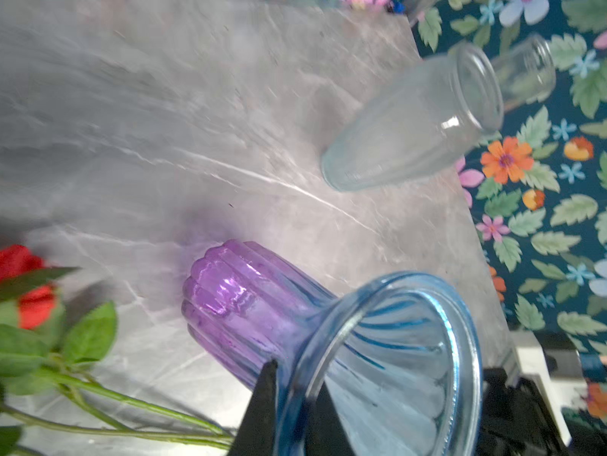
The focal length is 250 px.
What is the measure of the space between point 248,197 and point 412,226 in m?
0.32

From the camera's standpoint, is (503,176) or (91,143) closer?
(91,143)

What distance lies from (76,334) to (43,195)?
11.9 centimetres

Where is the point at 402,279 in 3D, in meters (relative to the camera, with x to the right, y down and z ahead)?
(0.037, 0.018, 0.097)

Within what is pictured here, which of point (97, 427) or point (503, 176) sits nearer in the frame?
point (97, 427)

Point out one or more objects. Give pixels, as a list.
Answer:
- clear frosted glass vase [411, 126]
- clear jar [522, 74]

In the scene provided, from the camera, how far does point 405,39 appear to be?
21.43 inches

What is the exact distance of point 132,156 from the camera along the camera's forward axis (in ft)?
0.84

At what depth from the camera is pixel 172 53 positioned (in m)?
0.29

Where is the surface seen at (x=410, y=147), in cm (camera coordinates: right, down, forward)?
(10.6, -7.5, 26.0)

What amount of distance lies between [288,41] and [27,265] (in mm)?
398

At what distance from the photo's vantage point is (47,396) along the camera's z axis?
0.20 meters

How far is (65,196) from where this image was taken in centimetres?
22.3

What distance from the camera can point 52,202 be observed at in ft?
0.71

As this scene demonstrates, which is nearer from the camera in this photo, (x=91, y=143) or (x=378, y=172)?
(x=91, y=143)

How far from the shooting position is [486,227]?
620 millimetres

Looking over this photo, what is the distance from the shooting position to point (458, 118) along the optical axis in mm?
230

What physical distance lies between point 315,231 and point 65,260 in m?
0.27
